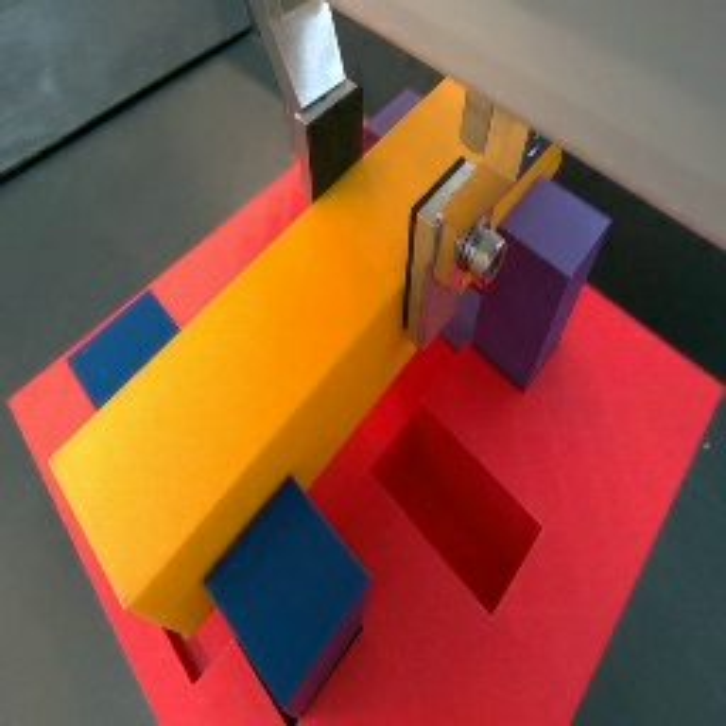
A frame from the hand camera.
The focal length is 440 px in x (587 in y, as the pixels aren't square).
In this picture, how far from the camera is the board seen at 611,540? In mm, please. 165
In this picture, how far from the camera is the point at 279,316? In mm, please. 116
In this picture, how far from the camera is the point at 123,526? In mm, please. 94
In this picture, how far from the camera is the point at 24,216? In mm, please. 332
